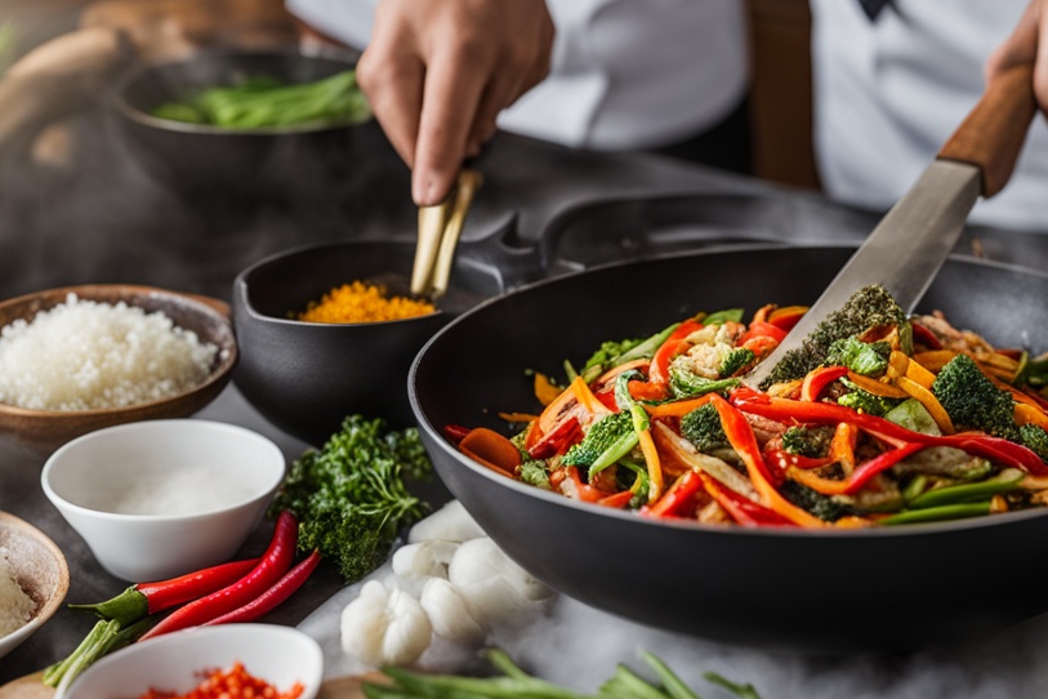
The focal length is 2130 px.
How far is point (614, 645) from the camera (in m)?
0.91
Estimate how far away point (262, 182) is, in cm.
130.2
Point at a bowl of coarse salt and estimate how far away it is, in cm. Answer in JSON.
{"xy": [89, 361], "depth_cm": 106.0}
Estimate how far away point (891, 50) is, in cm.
146.4
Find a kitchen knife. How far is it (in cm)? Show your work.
Pixel: (931, 210)
Endpoints: (761, 383), (1031, 67)
Size in pixels = sqrt((1031 - 761)^2 + (383 - 67)^2) = 416 px
Actual size: about 20.2 cm
Depth = focal length * actual size / size in pixels = 2130 * 20.2 / 416 = 103.4 cm
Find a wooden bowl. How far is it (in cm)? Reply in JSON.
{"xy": [89, 421], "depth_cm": 103.0}
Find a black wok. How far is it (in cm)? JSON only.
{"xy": [790, 559], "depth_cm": 81.6}
